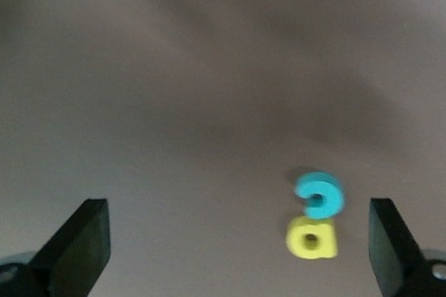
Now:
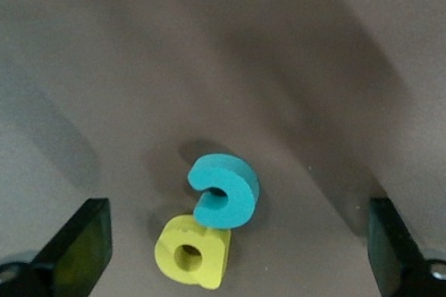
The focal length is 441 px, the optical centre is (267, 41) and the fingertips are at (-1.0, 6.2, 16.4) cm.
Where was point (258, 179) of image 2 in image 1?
[339, 182]
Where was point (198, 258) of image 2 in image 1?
[317, 240]
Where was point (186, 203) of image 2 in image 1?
[299, 207]
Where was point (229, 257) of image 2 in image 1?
[337, 235]
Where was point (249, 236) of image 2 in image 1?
[345, 220]
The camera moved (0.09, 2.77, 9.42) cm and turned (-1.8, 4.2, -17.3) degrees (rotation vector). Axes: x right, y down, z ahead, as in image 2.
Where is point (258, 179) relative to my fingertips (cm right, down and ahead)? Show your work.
Same point in image 1: (339, 182)
Lens distortion: small
With the camera's turn undone = (339, 182) rotated by (1.8, -4.2, 17.3) degrees = (264, 176)
Disparity in x = 264 − 258 = 6 px, too small to triangulate
Depth ≈ 14.6 cm
Right of the camera = (x − centre x) × depth / focal length = (258 − 267) × 14.6 / 441 = -0.3 cm
Down from the camera = (y − centre y) × depth / focal length = (179 − 41) × 14.6 / 441 = 4.6 cm
From the fingertips = (right, down, depth) − fingertips = (-0.3, 4.6, 14.6) − (-1.0, 6.2, 16.4) = (0.7, -1.6, -1.8) cm
If I closed now, would that point be between the fingertips? maybe
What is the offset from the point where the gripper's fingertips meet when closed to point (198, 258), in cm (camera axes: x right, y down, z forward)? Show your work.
Same point in image 1: (317, 240)
Lens distortion: small
With the camera's turn undone = (317, 240) rotated by (1.8, -4.2, 17.3) degrees = (226, 225)
Disparity in y = 225 − 258 = -33 px
Pixels from centre = 225 − 41 = 184 px
Depth = (focal length × move down − pixels from centre × move ahead) / disparity = (441 × 2.77 − 184 × 9.42) / (-33) = (1221.57 − 1733.28) / (-33) = -511.71 / (-33) = 15.5 cm
Right of the camera = (x − centre x) × depth / focal length = (198 − 267) × 15.5 / 441 = -2.4 cm
Down from the camera = (y − centre y) × depth / focal length = (258 − 41) × 15.5 / 441 = 7.6 cm
From the fingertips = (right, down, depth) − fingertips = (-2.4, 7.6, 15.5) − (-1.0, 6.2, 16.4) = (-1.4, 1.4, -0.9) cm
If I closed now, would that point be between the fingertips? maybe
